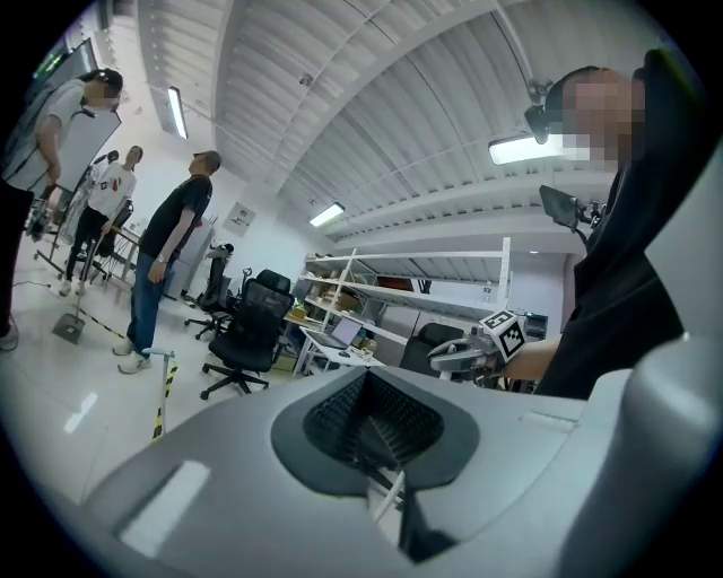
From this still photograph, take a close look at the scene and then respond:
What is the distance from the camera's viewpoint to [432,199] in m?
2.02

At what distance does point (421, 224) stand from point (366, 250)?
1444mm

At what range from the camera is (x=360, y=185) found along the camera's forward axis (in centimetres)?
245.0

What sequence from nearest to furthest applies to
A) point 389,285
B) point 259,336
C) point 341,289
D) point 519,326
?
point 519,326 → point 259,336 → point 341,289 → point 389,285

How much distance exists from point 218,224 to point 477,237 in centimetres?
439.2

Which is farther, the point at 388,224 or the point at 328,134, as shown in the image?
the point at 388,224

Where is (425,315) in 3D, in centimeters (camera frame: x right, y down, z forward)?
(119.2, 55.0, 317.6)

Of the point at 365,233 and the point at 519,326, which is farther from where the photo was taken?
the point at 365,233

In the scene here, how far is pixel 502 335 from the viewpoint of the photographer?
0.25 m

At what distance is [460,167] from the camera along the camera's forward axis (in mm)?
1520

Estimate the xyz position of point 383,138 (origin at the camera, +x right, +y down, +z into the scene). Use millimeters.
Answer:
(221, -1678, 1550)

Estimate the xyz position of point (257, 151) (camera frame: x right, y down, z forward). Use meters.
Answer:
(-1.862, -2.369, 2.217)

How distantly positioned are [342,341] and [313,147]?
2.56 meters

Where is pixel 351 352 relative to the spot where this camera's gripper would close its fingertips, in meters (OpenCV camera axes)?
(-0.112, 0.518, 1.316)

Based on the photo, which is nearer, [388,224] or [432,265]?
[432,265]

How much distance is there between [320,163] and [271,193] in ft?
5.50

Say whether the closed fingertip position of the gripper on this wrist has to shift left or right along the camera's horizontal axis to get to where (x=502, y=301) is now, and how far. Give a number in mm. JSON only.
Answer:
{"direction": "right", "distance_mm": 937}

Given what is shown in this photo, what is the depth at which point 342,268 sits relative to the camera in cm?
330.4

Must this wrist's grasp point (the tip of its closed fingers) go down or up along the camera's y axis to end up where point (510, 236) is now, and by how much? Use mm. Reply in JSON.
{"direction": "up", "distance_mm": 658}

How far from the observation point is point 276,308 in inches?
62.11

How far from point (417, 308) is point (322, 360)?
4.981 ft

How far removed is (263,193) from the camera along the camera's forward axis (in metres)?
3.10

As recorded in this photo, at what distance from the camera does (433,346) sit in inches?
46.09

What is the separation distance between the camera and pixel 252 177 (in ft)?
9.63

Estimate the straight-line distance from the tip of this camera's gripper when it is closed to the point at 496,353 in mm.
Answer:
299

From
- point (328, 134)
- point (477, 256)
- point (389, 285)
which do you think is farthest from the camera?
point (389, 285)

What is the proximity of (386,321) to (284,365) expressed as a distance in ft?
7.76
